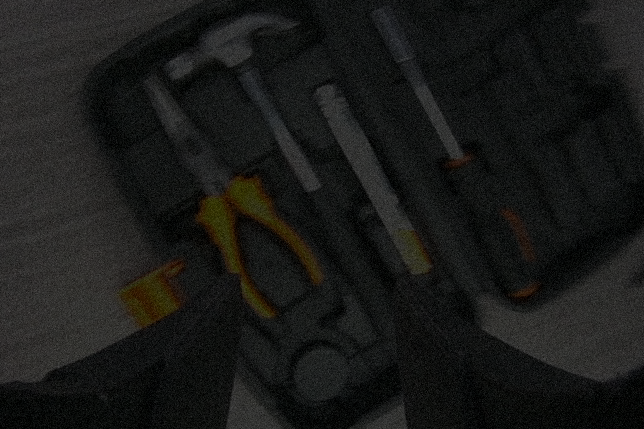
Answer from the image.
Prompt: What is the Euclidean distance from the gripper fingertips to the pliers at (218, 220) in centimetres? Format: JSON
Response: {"estimate_cm": 13.4}

